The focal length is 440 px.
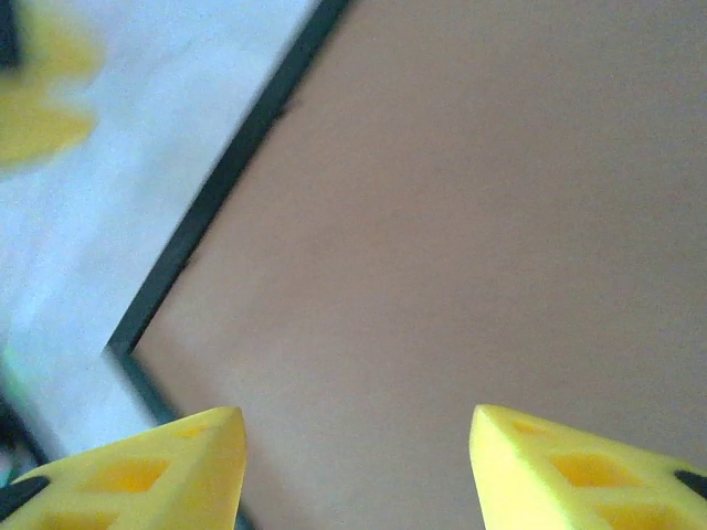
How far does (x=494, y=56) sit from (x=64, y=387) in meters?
0.393

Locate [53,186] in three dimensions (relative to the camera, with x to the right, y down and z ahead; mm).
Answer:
(-255, -70, 372)

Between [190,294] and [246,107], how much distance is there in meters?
0.128

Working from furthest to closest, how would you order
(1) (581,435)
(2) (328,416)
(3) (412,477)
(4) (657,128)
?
1. (2) (328,416)
2. (3) (412,477)
3. (4) (657,128)
4. (1) (581,435)

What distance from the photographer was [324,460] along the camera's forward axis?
24.0cm

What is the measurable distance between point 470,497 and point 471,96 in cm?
19.3

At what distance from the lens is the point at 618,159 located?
182 mm

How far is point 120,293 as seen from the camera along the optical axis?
32.6 cm

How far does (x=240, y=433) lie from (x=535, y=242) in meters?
0.157

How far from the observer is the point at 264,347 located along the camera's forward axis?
0.262 metres

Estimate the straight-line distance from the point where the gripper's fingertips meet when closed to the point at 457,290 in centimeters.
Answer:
13.1

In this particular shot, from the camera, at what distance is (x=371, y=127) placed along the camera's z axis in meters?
0.235

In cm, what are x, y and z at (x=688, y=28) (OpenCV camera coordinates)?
(13.6, -9.5, 17.2)

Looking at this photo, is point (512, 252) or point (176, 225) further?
point (176, 225)

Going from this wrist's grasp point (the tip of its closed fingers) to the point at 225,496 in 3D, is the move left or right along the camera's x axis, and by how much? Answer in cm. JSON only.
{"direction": "left", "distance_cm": 2.5}

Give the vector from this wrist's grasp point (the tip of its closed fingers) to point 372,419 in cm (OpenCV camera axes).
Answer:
(1.1, 4.5, 13.6)

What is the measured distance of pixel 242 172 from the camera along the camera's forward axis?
27.4 centimetres

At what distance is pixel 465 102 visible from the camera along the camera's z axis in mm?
212

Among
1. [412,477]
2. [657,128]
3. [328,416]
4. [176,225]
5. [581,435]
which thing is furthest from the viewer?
[176,225]

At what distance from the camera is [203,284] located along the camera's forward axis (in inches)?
11.26

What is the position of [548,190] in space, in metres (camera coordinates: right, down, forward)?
(0.090, -0.034, 0.194)

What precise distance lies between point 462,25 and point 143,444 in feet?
0.738

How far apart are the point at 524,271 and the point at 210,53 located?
0.246m

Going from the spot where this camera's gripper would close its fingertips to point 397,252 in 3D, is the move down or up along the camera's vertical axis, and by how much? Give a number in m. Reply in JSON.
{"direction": "up", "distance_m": 0.042}

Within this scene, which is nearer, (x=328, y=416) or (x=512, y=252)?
(x=512, y=252)

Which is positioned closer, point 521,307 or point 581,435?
point 581,435

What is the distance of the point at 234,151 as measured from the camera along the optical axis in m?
0.275
